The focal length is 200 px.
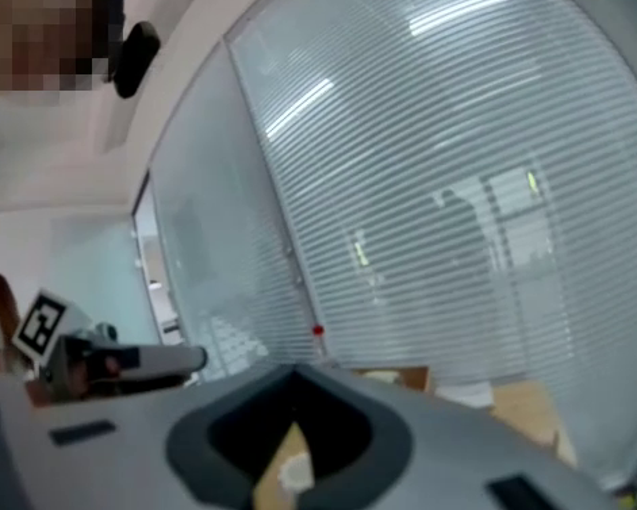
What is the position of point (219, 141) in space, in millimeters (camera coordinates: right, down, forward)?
(-433, -525, 796)

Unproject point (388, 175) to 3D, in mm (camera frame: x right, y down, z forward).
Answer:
(171, -191, 471)

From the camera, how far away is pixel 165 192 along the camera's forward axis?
1.153m

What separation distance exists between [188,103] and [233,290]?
1168 millimetres

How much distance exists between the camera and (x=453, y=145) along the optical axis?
0.383 metres

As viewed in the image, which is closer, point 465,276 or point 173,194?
point 465,276

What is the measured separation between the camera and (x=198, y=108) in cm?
88.2

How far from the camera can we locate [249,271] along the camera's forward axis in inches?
29.57

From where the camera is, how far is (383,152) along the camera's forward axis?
1.542ft

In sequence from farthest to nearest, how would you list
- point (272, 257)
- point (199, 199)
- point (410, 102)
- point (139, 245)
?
point (139, 245) → point (199, 199) → point (272, 257) → point (410, 102)

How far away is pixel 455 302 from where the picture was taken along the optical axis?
0.414 meters

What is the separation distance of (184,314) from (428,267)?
1.370m

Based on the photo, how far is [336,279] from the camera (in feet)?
1.882

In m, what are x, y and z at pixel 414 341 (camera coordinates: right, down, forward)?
(0.243, 0.211, 0.467)

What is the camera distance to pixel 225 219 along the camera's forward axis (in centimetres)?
81.0

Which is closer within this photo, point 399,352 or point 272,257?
point 399,352

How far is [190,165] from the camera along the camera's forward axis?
0.950 m

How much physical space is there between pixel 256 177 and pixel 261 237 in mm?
220

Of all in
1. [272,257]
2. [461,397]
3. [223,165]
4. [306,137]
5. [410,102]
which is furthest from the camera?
[223,165]

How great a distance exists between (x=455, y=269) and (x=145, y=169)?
84.96 inches

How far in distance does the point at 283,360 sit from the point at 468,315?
614 mm

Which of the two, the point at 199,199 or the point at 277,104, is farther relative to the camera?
the point at 199,199

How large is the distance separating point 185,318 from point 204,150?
1031mm
